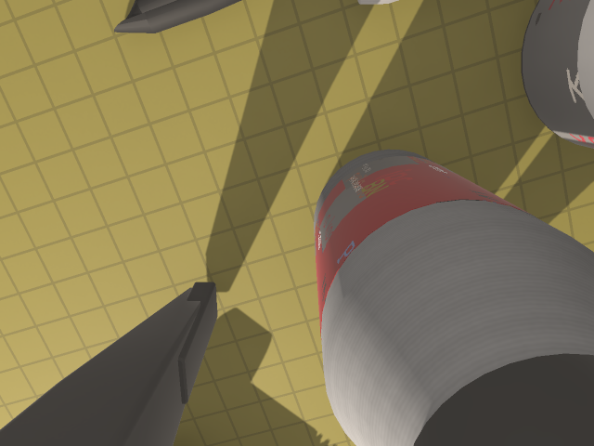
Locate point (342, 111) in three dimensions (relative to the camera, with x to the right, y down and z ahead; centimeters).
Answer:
(1.3, -3.2, 13.1)

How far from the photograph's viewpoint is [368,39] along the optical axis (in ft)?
0.412

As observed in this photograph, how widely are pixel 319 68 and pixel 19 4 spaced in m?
0.084

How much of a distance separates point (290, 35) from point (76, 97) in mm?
64

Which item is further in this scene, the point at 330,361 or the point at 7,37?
the point at 7,37

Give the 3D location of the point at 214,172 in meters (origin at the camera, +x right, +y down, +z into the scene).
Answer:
(-0.025, -0.015, 0.137)

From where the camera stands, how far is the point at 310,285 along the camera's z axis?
14.6 centimetres

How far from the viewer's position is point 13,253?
5.71 inches

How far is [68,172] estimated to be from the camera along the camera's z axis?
0.137 meters

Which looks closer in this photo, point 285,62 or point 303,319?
point 285,62

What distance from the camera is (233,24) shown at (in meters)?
0.125

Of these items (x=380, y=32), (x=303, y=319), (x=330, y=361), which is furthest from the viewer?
(x=303, y=319)

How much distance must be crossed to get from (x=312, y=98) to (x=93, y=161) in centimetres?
6.8

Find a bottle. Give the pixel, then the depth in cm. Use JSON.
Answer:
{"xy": [449, 311], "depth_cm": 5.2}

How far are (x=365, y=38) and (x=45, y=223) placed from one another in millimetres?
112

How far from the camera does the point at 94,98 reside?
5.16 inches

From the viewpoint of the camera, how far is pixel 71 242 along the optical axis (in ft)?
0.471

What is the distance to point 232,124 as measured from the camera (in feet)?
0.435
